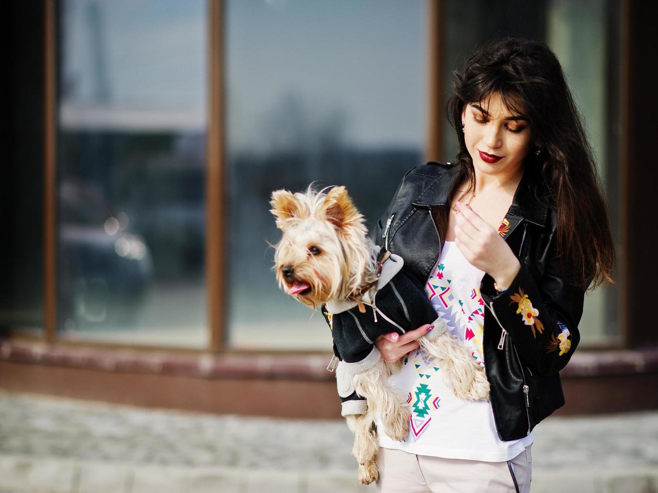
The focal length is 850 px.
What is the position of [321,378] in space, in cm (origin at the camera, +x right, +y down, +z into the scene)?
(-5, 101, 649)

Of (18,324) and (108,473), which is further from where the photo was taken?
(18,324)

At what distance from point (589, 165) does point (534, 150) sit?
5.9 inches

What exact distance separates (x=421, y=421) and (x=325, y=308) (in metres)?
0.40

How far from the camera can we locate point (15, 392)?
24.6 feet

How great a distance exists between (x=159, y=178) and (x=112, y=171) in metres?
0.47

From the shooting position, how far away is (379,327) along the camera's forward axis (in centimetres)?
225

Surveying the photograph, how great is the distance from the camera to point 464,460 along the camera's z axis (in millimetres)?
2239

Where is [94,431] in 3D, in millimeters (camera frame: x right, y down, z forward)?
(-1711, 1350, 6208)

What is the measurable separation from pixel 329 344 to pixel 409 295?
4.63 meters

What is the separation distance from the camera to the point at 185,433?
6131 mm

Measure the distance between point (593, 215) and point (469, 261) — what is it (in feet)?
1.16

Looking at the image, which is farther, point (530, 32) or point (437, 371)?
point (530, 32)

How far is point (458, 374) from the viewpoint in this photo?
222cm

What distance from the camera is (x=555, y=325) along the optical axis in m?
2.15

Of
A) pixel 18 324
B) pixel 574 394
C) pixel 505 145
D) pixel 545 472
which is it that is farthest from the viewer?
pixel 18 324

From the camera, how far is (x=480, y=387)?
2231 mm

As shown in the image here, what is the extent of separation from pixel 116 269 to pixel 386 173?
2.57 meters

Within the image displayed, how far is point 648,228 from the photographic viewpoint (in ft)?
22.6

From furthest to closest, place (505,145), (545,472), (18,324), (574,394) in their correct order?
(18,324) → (574,394) → (545,472) → (505,145)

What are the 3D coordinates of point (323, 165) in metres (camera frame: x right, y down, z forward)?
(-0.04, -0.66, 6.93)

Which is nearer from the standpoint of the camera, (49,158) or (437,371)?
(437,371)

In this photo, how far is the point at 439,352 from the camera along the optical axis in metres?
2.24
